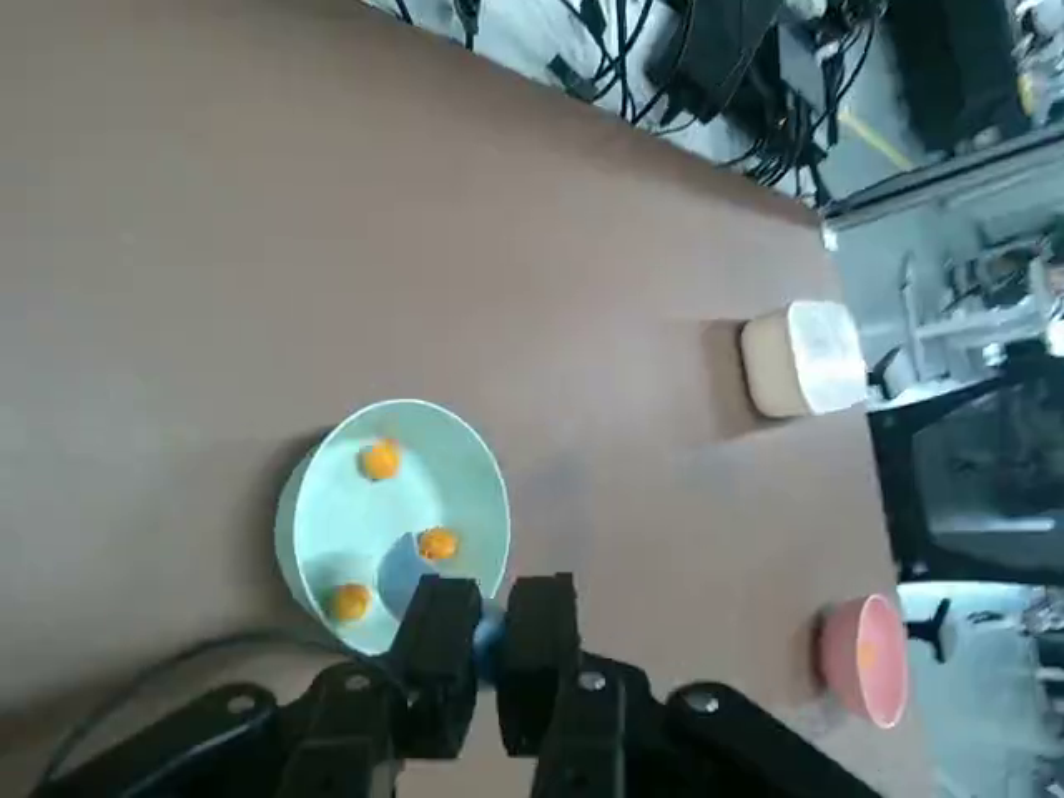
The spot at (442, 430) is 35 mm above the table.
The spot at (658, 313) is 0 mm above the table.
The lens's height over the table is 297 mm.
